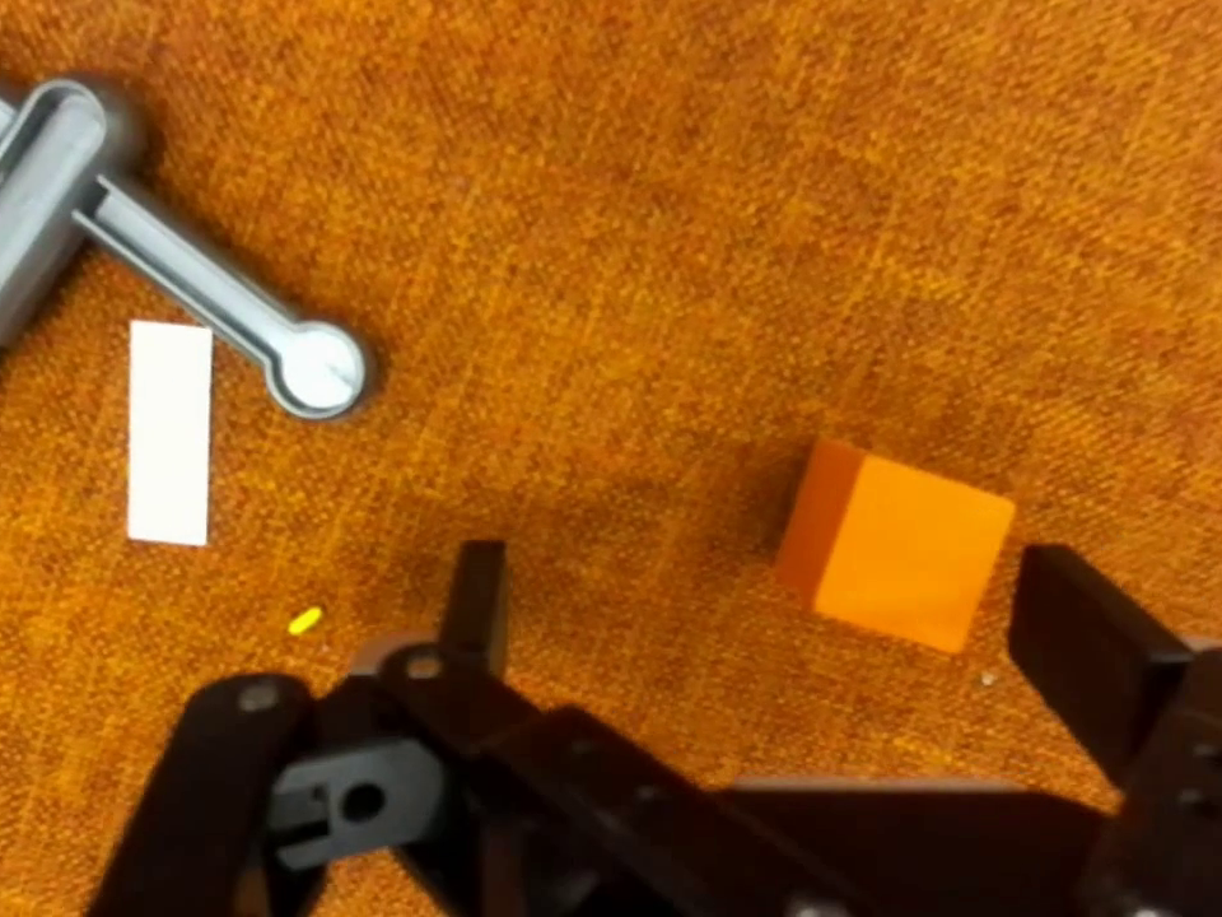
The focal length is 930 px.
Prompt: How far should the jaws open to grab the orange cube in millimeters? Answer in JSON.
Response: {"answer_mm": 32}

